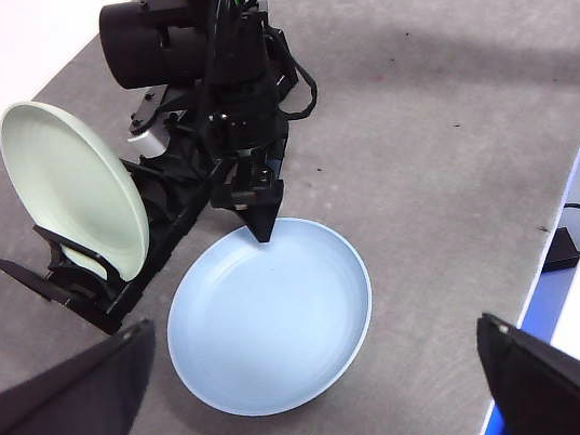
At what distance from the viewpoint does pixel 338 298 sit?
46.9cm

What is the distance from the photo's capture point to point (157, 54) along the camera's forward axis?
38.6 cm

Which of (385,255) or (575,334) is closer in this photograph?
(575,334)

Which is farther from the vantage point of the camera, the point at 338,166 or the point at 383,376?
the point at 338,166

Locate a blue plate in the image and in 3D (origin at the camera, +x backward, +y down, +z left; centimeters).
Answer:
(271, 319), at (-48.0, 10.0, 1.8)

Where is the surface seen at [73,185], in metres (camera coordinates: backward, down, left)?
(-0.533, -0.033, 0.227)

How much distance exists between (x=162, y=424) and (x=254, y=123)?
28.7 cm

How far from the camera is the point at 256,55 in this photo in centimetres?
39.8

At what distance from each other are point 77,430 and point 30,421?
0.049 ft

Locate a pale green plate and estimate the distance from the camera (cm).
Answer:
[72, 184], 53.3 cm

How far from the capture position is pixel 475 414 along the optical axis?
0.384 meters

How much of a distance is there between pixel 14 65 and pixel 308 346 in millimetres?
654

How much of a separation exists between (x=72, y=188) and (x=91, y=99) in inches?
11.36

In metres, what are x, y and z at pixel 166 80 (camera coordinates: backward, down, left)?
(-0.405, -0.110, 0.098)

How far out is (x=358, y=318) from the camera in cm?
44.5

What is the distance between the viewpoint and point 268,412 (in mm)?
408

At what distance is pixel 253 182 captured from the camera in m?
0.467

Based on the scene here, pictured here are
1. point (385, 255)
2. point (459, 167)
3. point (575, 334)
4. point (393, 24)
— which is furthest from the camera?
point (393, 24)

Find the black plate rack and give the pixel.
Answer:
(66, 281)

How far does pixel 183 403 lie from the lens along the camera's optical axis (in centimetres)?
46.0
